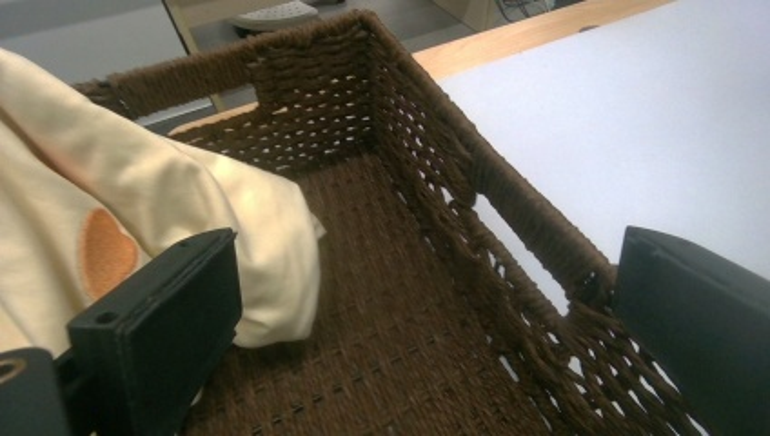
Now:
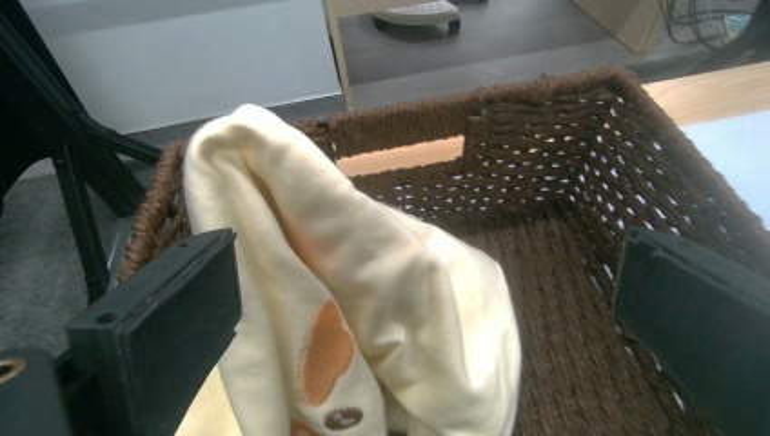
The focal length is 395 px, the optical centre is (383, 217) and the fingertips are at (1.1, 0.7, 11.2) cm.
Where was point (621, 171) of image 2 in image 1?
[396, 98]
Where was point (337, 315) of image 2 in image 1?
[111, 222]
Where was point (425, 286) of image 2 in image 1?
[194, 187]
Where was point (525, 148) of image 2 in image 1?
[314, 90]
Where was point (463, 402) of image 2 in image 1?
[250, 279]
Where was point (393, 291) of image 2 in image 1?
[157, 191]
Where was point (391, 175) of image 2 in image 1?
[197, 131]
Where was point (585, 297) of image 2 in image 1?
[391, 207]
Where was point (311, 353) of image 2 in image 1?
[88, 254]
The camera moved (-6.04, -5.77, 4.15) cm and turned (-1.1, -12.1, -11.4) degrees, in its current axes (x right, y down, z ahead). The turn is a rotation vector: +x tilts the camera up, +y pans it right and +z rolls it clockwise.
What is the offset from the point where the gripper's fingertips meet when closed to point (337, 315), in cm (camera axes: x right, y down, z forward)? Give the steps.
Match in image 1: (111, 222)
Lens distortion: small
With the camera's turn undone = (111, 222) rotated by (1.1, 12.1, 11.4) degrees = (224, 174)
Parallax in y = 174 - 315 = -141 px
Pixels from centre = 174 - 217 = -43 px
Depth = (focal length · move down - pixels from centre · move ahead) / parallax = (395 · (-5.77) - (-43) · 4.15) / (-141) = (-2279.15 - (-178.45)) / (-141) = -2100.7 / (-141) = 14.9 cm
Right of the camera = (x - centre x) · depth / focal length = (337 - 383) · 14.9 / 395 = -1.7 cm
Down from the camera = (y - centre y) · depth / focal length = (315 - 217) · 14.9 / 395 = 3.7 cm
Offset = (right, down, depth) - fingertips = (-1.7, 3.7, 14.9) - (1.1, 0.7, 11.2) = (-2.8, 3.0, 3.7) cm
Between the fingers? no
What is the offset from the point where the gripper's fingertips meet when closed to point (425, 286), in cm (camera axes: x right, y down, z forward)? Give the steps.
Match in image 1: (194, 187)
Lens distortion: small
With the camera's turn undone = (194, 187) rotated by (1.1, 12.1, 11.4) degrees = (297, 155)
Parallax in y = 155 - 286 = -131 px
Pixels from centre = 155 - 217 = -62 px
Depth = (focal length · move down - pixels from centre · move ahead) / parallax = (395 · (-5.77) - (-62) · 4.15) / (-131) = (-2279.15 - (-257.3)) / (-131) = -2021.85 / (-131) = 15.4 cm
Right of the camera = (x - centre x) · depth / focal length = (425 - 383) · 15.4 / 395 = 1.6 cm
Down from the camera = (y - centre y) · depth / focal length = (286 - 217) · 15.4 / 395 = 2.7 cm
Offset = (right, down, depth) - fingertips = (1.6, 2.7, 15.4) - (1.1, 0.7, 11.2) = (0.5, 2.0, 4.2) cm
Between the fingers? no
